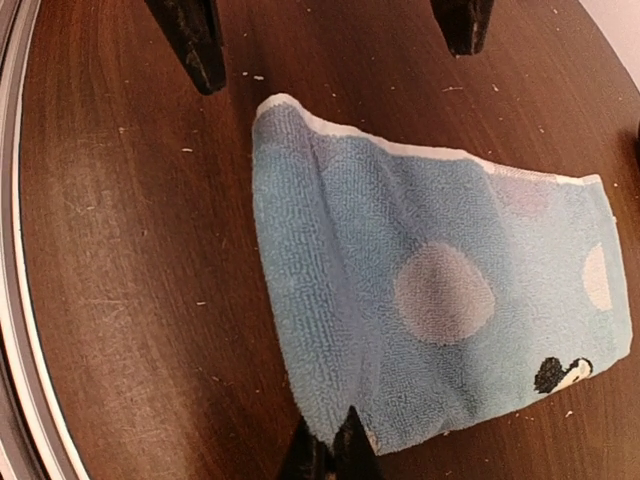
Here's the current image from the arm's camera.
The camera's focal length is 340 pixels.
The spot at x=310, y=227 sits 0.096 m from the camera.
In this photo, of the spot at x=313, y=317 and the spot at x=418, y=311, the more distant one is the spot at x=418, y=311.
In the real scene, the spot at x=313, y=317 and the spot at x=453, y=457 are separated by 0.117 m, point to point.
